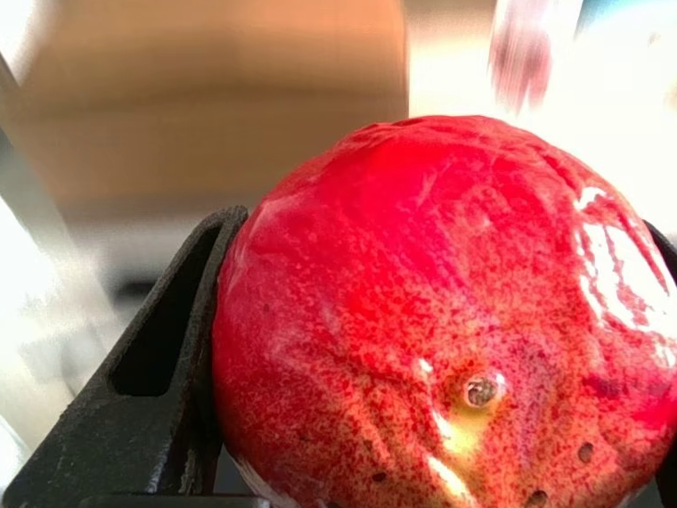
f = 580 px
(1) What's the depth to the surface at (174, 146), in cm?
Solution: Approx. 46.9 cm
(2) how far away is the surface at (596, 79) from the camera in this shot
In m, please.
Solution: Approx. 0.609 m
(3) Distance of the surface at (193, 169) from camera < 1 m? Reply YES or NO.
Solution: YES
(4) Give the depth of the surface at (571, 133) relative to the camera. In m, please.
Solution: Approx. 0.551 m
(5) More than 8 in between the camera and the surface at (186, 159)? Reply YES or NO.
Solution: YES
